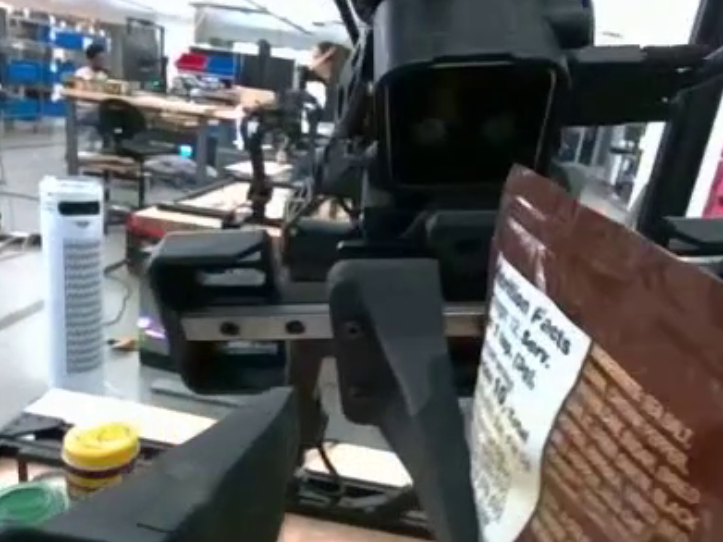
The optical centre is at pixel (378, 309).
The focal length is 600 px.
Give the vector from the gripper fingertips to the yellow jar in cm, in the camera frame with x right, y down, z forward.
(-20.2, 7.8, 30.4)
To reach the packet, what x, y, z offset in cm should be added to the fingertip position? Axes are the camera's: x right, y down, z forward.
(2.3, -1.0, -3.6)
